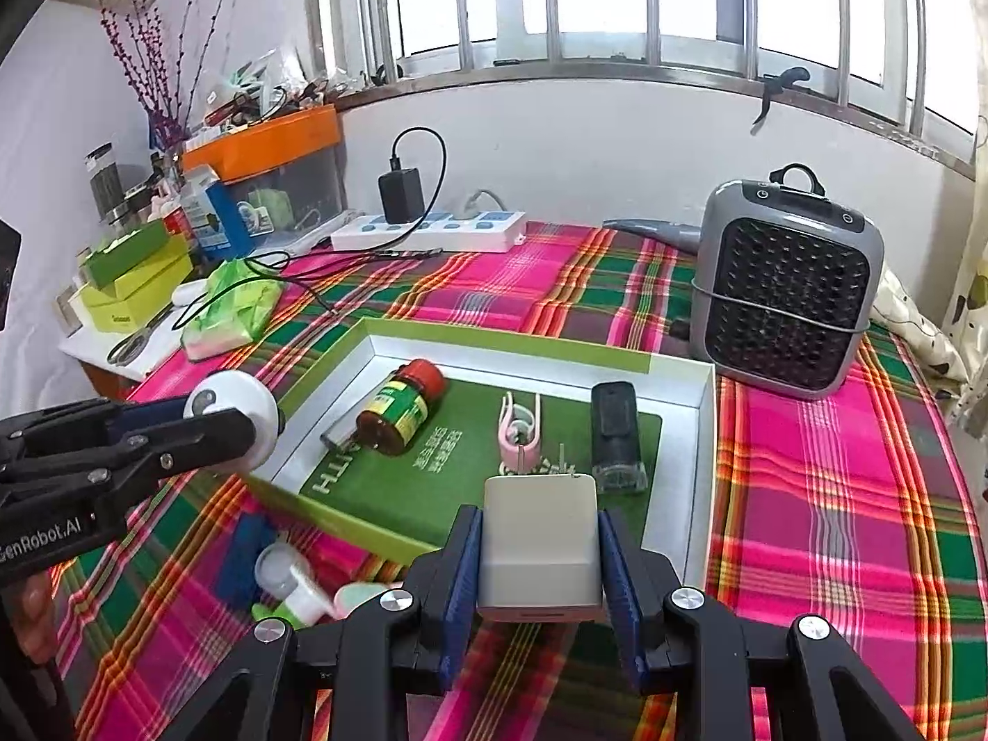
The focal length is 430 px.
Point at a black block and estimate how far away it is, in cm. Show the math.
Position in the image: (614, 431)
Endpoints: (591, 442), (639, 435)
Apparent size = sqrt((639 - 591)^2 + (442 - 435)^2) = 49 px
Real size: about 2.5 cm
Distance from the camera = focal length * real size / apparent size = 430 * 2.5 / 49 = 21.9 cm
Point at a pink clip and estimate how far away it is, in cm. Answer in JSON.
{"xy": [519, 431], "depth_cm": 22.8}
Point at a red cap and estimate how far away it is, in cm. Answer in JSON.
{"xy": [423, 379], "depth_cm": 24.3}
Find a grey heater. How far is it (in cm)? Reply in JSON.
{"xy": [783, 299], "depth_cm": 21.3}
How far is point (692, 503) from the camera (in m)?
0.204
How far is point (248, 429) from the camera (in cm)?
13.5
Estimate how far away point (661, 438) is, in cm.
23.6
